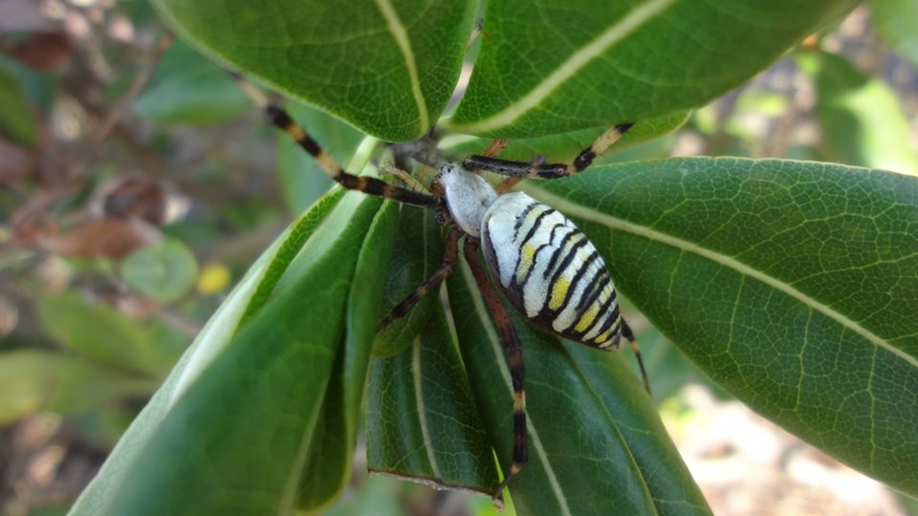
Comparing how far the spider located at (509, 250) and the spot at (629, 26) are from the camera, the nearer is the spot at (629, 26).
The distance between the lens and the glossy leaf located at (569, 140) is 9 cm.
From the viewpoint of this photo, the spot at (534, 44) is 6 cm away.
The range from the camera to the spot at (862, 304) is 8 cm.
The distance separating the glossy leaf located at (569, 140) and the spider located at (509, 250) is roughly 1 cm.
